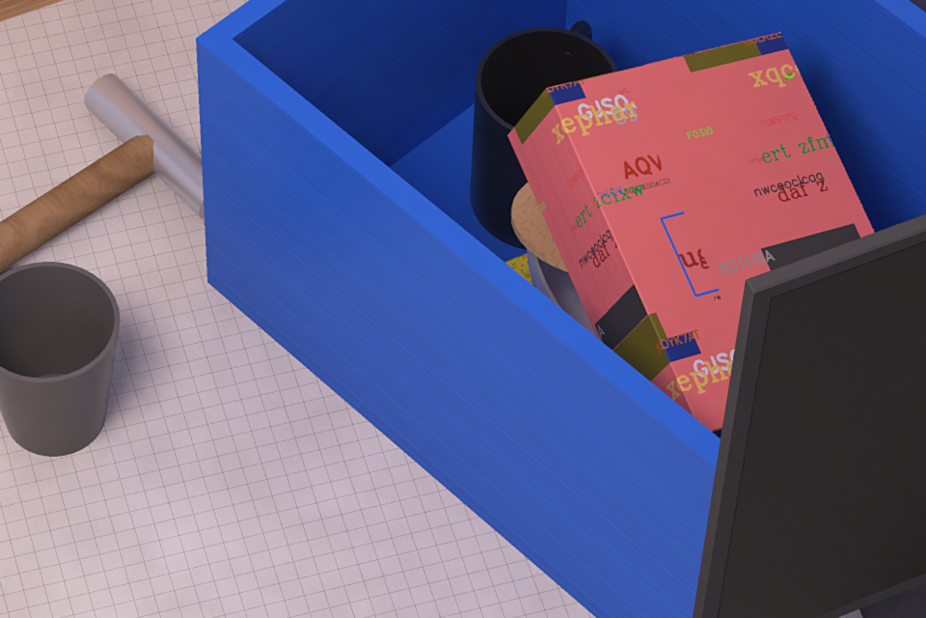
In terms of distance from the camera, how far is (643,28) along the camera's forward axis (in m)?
2.13

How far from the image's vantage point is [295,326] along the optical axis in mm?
2033

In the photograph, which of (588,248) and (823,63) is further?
(823,63)

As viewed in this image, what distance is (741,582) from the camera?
172.1 centimetres

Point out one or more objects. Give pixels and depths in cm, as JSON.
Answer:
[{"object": "hammer", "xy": [108, 172], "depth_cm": 210.3}, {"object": "box", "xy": [685, 202], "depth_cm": 188.4}]

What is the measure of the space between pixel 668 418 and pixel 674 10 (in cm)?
39.5

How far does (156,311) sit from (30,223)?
9.0 cm

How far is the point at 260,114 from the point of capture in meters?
1.91

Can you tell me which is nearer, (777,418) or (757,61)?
(777,418)

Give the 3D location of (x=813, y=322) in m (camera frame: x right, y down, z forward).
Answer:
(0.153, 0.006, 1.558)

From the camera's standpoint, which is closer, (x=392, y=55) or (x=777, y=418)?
(x=777, y=418)

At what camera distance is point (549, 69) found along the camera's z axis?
2.10m

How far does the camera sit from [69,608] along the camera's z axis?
195.5cm

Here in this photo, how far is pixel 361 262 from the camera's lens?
75.60 inches

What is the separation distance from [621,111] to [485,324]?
14.0cm

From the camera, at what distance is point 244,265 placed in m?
2.04

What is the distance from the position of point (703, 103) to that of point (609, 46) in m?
0.27

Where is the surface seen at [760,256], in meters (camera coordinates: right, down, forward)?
(0.158, -0.028, 1.887)
